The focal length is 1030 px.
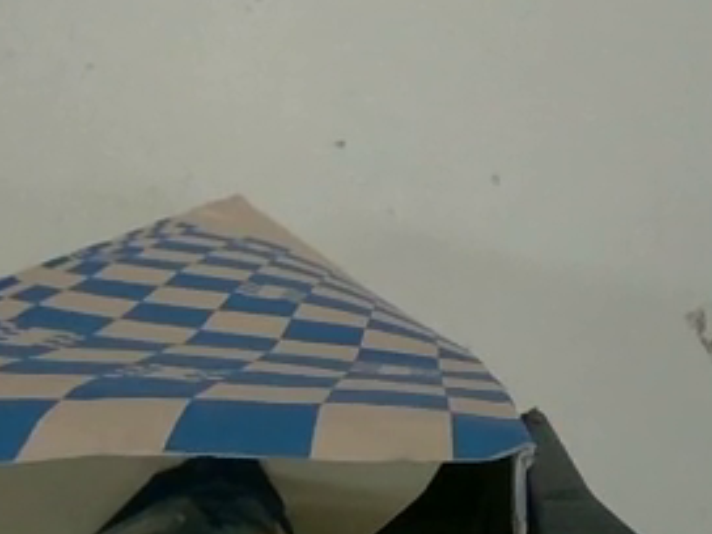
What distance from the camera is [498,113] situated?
1.658 feet

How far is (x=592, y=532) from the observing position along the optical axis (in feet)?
0.319

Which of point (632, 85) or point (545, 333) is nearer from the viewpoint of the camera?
point (545, 333)

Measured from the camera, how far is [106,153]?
46.8 centimetres

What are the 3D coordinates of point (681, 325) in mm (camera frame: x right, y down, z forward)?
(158, 29, 485)

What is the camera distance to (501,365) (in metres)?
0.465

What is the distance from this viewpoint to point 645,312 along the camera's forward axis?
48.3 cm

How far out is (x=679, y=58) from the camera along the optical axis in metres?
0.534

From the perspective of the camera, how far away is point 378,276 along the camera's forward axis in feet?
1.538

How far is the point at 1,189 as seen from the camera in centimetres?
45.6

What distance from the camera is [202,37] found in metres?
0.494

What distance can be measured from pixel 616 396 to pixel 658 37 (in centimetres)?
20.0

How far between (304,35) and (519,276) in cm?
15.4

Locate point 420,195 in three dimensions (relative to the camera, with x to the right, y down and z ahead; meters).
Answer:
(0.031, -0.034, 0.485)

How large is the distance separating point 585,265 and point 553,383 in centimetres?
6.2

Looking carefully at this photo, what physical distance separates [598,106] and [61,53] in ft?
0.833

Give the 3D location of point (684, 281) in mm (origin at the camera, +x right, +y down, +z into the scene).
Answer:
(162, 7, 492)

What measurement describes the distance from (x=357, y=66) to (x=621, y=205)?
0.145 m

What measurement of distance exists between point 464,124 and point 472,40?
48mm
